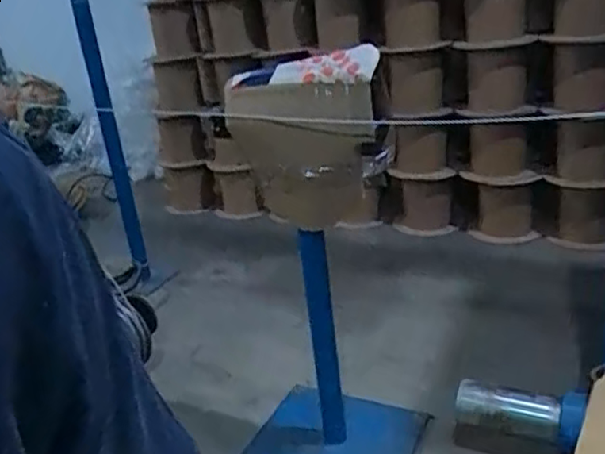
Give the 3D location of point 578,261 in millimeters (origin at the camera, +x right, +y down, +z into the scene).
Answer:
(1107, 138, 2489)

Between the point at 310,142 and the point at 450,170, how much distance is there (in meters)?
1.515

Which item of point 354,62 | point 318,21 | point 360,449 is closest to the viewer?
point 354,62

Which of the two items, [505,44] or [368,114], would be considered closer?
[368,114]

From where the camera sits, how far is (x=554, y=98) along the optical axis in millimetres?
2370

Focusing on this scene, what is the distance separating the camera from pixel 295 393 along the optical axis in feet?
6.536

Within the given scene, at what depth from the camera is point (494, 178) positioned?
9.323 ft

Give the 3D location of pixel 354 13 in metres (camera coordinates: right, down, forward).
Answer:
(0.195, -0.795, 2.317)

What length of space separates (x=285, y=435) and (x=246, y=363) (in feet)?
1.405

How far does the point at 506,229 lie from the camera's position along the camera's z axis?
2802mm

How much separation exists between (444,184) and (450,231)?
0.735 feet

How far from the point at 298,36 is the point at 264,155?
149.0 centimetres

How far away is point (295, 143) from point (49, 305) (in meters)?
1.117

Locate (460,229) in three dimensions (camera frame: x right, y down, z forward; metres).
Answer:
(0.737, 0.013, 2.899)

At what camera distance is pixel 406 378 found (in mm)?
2009

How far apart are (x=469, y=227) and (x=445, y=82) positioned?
71.5cm

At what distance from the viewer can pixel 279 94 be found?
1.299 meters

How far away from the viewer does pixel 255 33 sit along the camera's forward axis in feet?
9.239

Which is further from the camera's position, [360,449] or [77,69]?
[77,69]

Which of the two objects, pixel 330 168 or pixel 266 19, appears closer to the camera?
pixel 330 168

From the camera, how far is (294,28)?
2.678 metres

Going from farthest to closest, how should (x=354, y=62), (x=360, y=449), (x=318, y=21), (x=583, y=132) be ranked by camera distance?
(x=318, y=21) → (x=583, y=132) → (x=360, y=449) → (x=354, y=62)

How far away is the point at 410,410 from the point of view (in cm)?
189.0
